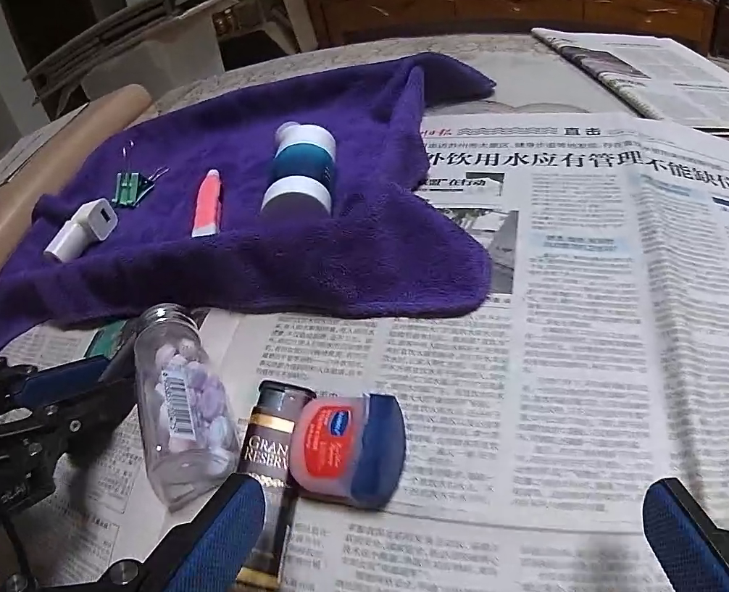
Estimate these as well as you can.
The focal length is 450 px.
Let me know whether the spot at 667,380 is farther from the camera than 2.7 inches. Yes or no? yes
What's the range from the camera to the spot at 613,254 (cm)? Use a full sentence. The z-distance from the camera to the spot at 613,254 is 18.6 centimeters.
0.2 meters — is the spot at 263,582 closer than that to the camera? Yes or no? yes
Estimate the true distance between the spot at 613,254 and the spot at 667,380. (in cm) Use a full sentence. As the crow flies, the spot at 613,254 to the spot at 667,380 is 7.1 centimeters.
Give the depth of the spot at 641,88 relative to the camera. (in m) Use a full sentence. The spot at 641,88 has a depth from the camera of 0.293 meters.
